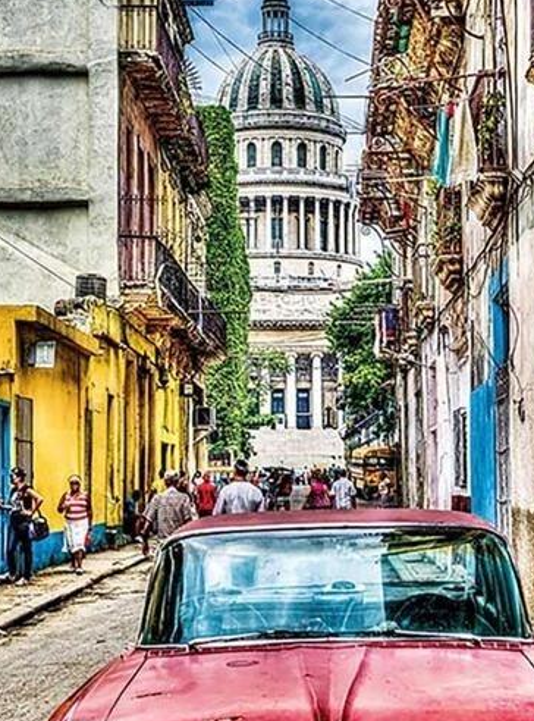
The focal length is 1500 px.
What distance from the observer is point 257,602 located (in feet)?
15.0

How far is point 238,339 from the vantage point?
144ft

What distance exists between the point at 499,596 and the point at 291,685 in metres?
1.05

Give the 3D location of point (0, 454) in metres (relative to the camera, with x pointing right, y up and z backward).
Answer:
(-2.30, -0.81, -13.08)

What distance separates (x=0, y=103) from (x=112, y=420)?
640cm

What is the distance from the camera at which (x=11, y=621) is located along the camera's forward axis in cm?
1087

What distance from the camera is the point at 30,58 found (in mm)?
12985

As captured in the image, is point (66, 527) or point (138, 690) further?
point (66, 527)

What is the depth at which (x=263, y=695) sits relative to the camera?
149 inches

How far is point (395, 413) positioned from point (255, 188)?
1733 cm

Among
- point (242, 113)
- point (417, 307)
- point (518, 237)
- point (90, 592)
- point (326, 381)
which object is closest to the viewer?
point (518, 237)

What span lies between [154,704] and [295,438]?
45564 mm

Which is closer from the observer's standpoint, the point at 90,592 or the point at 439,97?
the point at 90,592

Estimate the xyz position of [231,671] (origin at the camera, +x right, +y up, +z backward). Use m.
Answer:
(-0.10, -0.84, -4.04)

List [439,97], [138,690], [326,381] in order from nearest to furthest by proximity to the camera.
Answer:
[138,690] → [439,97] → [326,381]

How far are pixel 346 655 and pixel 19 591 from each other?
874 cm

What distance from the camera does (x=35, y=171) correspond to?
16582mm

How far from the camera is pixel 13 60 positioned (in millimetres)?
11467

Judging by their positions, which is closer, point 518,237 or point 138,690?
point 138,690

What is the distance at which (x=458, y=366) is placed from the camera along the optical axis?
17082 mm

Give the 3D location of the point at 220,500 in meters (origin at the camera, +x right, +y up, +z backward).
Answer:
(-0.40, -1.22, -13.12)

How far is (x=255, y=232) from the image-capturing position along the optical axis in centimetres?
5605

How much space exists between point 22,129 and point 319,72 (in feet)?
10.5
